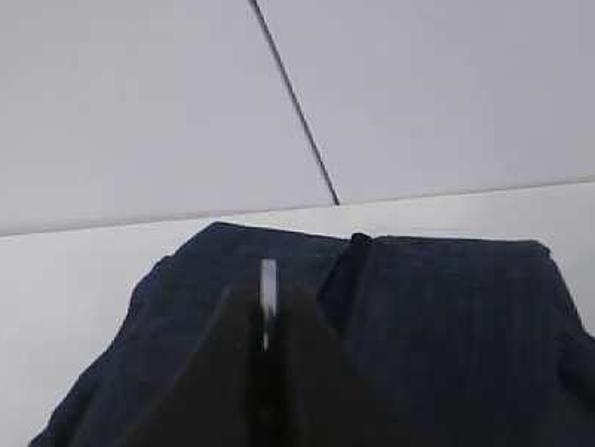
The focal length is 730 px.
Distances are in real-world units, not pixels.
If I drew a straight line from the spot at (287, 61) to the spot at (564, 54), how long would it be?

~15.4 cm

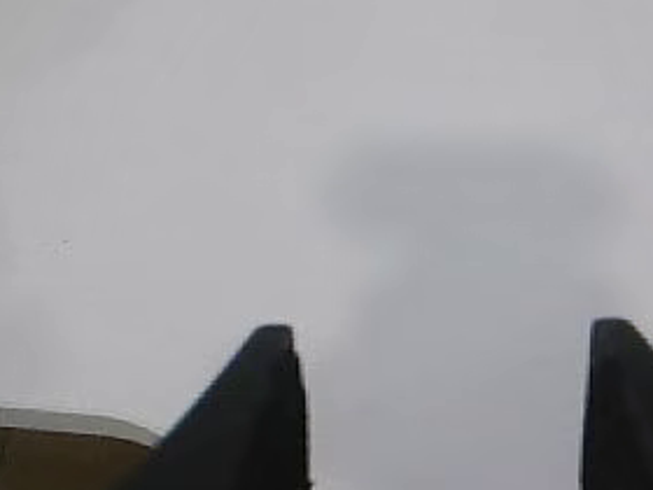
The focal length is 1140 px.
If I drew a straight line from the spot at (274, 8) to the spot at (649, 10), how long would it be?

~15.6 cm

